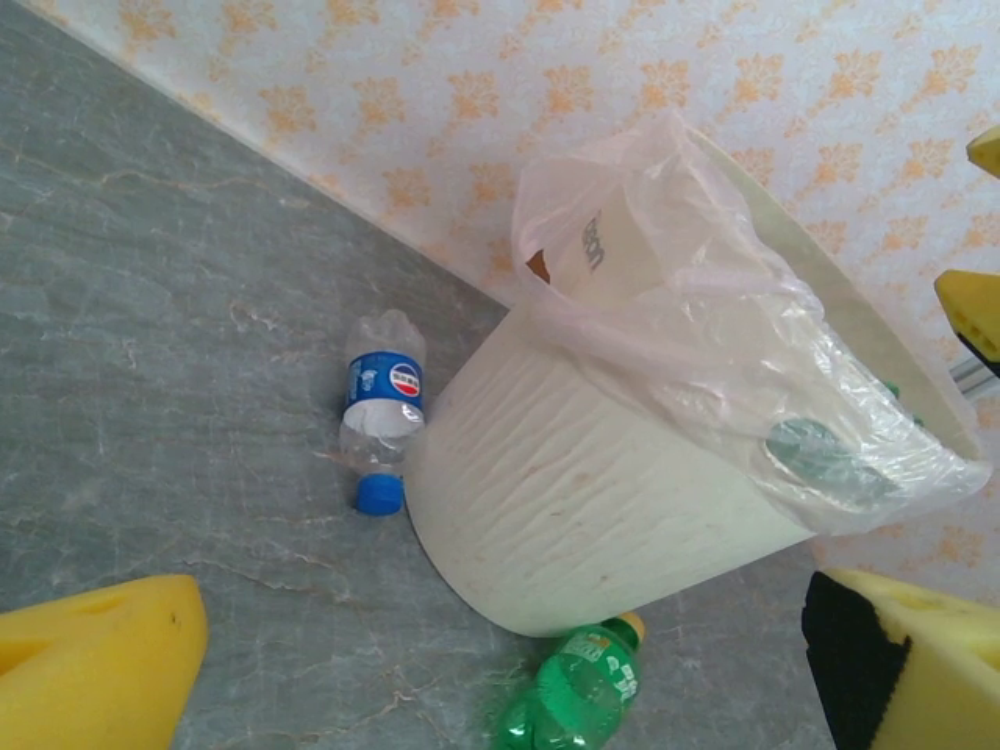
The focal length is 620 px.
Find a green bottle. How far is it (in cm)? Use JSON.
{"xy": [586, 688], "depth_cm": 38.6}
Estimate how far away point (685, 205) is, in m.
0.282
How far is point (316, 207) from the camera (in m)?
0.612
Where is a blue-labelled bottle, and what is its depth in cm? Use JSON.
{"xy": [378, 413], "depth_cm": 42.7}
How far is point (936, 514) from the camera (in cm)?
83.2
